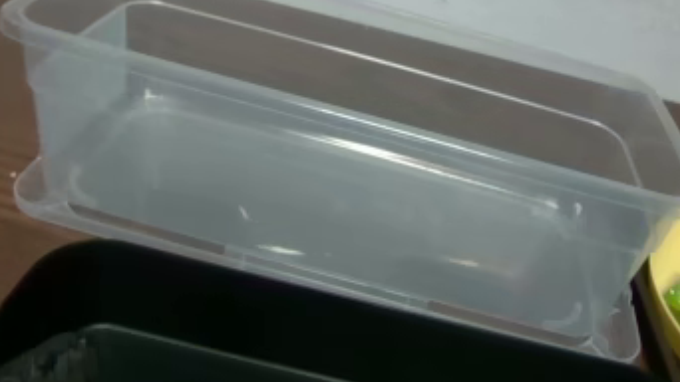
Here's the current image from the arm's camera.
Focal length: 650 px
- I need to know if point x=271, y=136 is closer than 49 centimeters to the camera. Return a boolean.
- True
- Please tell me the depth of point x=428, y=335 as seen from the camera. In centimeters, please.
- Around 27.4 centimeters.
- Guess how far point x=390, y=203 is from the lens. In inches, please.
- 11.7 inches from the camera.
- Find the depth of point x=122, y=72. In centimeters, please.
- 27.9 centimeters or so.
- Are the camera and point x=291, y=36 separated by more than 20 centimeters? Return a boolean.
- True
